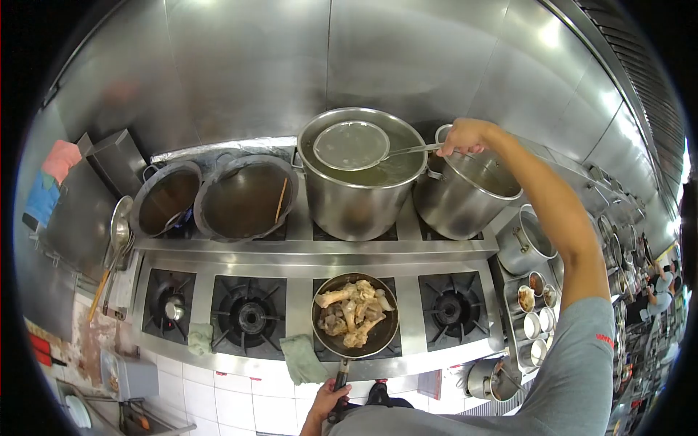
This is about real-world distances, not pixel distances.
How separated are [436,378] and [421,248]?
78.6 centimetres

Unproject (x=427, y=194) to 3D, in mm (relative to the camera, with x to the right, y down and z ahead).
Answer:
(263, -142, 793)

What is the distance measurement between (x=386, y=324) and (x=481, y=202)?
53.2 cm

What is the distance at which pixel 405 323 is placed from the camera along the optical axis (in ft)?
2.488

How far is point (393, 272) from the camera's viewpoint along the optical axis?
0.928 m

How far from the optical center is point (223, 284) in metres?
0.725

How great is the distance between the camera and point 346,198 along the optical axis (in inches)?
25.51

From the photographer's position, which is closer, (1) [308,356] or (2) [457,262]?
(1) [308,356]

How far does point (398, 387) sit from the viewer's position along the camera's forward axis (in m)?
1.234

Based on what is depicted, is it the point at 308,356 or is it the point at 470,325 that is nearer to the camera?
the point at 308,356

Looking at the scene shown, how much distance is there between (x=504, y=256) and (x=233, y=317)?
116.4 centimetres

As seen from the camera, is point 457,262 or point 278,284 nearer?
point 278,284

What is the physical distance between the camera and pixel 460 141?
354 millimetres

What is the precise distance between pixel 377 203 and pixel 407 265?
0.380m

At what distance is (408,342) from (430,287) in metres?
0.236

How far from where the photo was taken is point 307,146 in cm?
64.3

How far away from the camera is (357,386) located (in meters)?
1.090

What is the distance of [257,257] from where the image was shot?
2.787 feet

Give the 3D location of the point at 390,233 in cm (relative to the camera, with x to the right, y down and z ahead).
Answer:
(12.5, 0.3, 80.5)

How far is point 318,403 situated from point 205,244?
68.0 centimetres

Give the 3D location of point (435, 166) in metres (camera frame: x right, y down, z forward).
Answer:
(0.373, -0.315, 0.978)
